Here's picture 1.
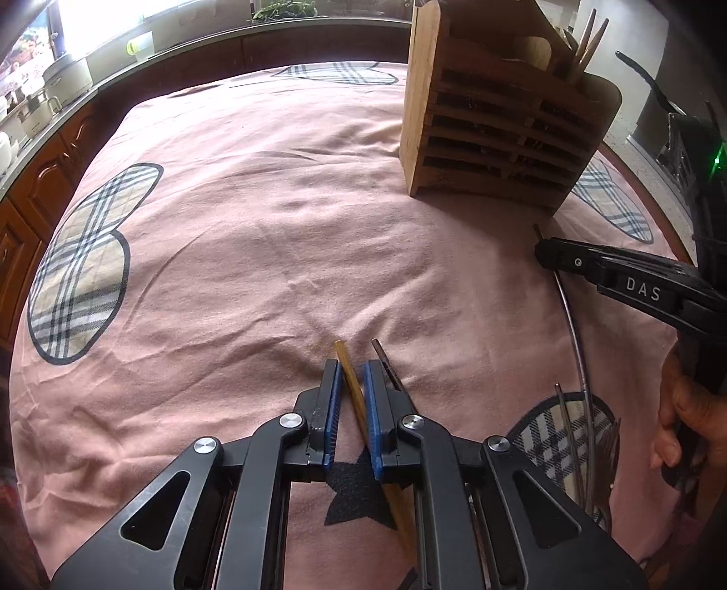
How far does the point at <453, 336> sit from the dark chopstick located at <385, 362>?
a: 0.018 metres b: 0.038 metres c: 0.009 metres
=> b
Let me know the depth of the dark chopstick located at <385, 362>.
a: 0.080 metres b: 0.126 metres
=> b
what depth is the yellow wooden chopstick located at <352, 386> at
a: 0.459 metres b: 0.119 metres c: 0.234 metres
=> b
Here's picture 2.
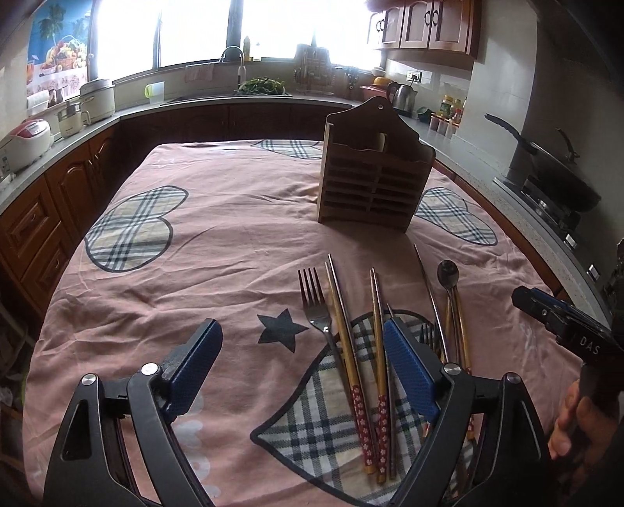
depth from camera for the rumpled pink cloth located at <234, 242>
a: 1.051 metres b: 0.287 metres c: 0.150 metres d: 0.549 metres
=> b
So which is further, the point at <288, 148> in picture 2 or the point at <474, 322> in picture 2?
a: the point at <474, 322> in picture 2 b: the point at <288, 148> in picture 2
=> b
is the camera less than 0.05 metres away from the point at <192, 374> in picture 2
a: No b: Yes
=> a
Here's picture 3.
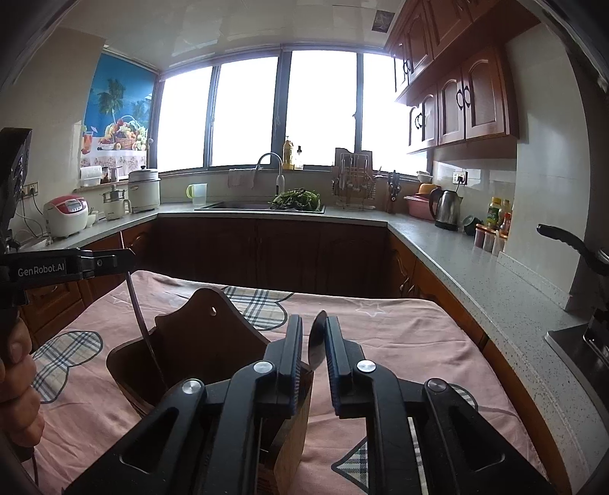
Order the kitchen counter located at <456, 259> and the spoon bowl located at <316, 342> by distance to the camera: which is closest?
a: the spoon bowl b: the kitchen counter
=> a
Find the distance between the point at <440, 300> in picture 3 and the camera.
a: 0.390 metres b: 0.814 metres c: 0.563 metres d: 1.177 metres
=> c
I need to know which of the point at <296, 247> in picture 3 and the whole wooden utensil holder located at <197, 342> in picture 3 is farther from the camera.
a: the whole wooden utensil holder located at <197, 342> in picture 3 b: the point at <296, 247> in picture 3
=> b
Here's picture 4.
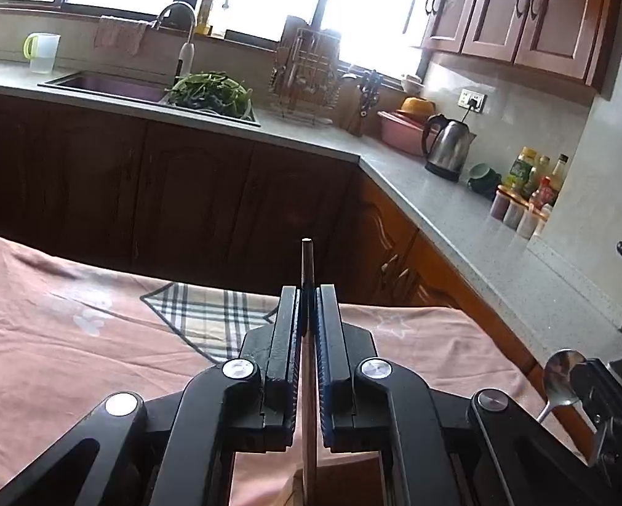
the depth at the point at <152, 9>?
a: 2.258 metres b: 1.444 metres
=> b
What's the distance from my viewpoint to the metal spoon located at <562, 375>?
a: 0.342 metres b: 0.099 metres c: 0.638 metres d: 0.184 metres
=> d
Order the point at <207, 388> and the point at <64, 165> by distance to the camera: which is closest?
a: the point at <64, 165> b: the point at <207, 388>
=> b
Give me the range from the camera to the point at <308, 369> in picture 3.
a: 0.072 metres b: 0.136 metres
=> b
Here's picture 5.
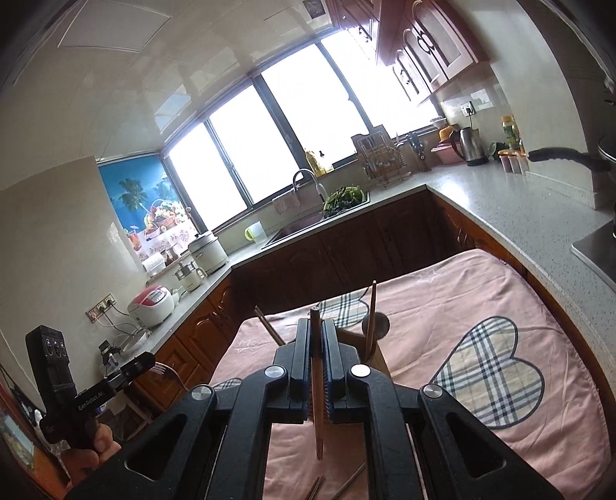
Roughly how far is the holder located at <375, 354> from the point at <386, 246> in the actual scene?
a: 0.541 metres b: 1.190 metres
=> b
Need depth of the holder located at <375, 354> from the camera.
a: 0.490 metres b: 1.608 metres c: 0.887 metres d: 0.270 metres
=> d
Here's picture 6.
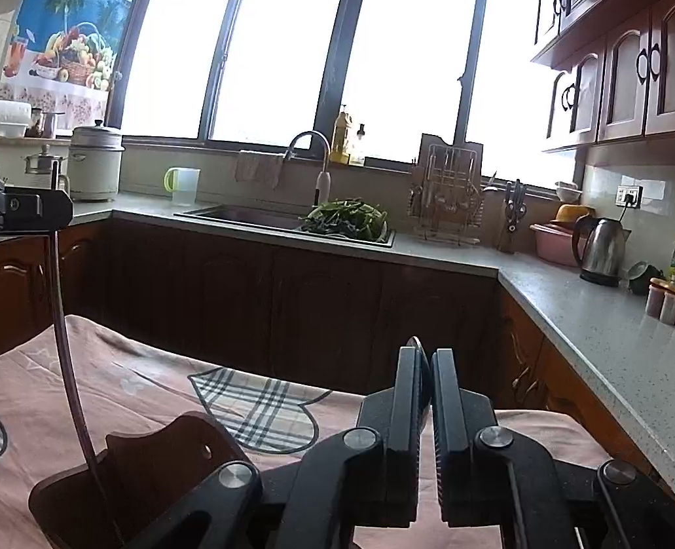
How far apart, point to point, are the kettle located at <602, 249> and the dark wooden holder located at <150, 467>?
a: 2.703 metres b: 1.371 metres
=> b
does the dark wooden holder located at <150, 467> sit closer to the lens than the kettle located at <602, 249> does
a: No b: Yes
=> b
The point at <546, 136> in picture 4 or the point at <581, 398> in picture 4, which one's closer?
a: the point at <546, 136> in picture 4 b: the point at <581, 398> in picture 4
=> b
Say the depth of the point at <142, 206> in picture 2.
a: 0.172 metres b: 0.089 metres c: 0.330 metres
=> c
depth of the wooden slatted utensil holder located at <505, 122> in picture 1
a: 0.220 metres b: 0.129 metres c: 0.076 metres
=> b
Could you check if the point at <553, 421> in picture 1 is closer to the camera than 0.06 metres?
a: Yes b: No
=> b
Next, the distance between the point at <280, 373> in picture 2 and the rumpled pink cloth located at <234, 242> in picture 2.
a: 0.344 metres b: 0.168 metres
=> b
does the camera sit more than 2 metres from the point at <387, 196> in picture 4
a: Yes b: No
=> b
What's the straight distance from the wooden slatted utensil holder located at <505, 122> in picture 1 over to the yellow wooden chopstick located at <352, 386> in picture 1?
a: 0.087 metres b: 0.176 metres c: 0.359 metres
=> b
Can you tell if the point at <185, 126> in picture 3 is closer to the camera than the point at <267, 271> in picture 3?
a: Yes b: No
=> b
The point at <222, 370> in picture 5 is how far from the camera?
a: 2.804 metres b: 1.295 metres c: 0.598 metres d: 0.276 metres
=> c
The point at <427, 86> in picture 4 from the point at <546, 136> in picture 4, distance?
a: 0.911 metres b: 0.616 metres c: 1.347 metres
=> a
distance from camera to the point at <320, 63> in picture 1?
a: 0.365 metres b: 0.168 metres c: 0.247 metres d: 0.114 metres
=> a
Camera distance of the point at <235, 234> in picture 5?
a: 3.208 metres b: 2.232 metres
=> b
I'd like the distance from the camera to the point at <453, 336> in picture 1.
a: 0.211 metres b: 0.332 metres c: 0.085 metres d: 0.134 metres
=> d
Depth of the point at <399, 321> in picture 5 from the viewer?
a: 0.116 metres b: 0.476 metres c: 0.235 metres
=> b
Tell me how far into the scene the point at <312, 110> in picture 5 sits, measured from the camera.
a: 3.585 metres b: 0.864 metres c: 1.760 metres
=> c
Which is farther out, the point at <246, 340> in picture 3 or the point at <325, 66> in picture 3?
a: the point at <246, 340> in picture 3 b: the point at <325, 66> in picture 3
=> b
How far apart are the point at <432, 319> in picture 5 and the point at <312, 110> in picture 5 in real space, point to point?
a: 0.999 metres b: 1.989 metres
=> b
